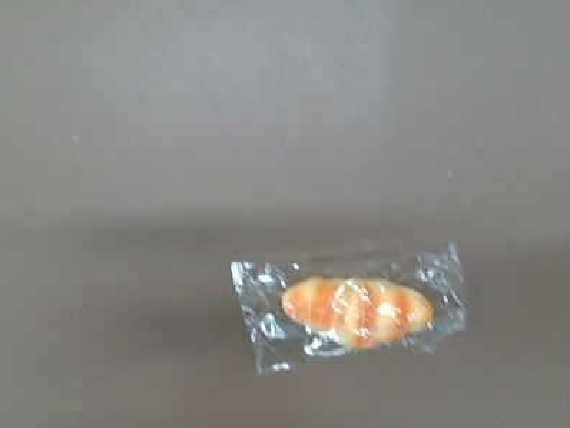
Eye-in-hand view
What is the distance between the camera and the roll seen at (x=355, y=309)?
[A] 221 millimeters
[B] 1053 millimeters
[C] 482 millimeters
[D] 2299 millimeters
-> C
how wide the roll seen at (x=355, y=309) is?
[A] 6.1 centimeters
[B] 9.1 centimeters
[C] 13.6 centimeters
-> B
